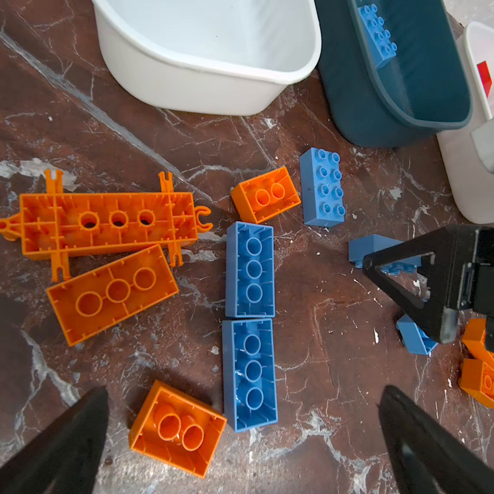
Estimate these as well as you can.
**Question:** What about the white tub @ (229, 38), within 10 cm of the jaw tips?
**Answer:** nope

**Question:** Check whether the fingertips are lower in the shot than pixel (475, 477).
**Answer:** nope

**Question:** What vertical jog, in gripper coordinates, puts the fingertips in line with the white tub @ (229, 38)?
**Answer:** up: 13.3 cm

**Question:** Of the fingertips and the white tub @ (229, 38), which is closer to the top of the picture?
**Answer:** the white tub @ (229, 38)

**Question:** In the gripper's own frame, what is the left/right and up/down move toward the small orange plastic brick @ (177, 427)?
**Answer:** left: 3.7 cm, down: 7.3 cm

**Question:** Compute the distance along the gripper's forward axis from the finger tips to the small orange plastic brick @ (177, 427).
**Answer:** approx. 3.9 cm

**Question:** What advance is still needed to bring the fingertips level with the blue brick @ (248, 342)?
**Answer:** approx. 8.6 cm

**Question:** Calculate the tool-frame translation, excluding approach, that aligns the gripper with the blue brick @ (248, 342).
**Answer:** right: 0.6 cm, down: 5.8 cm

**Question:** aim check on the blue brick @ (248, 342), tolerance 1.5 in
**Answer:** nope

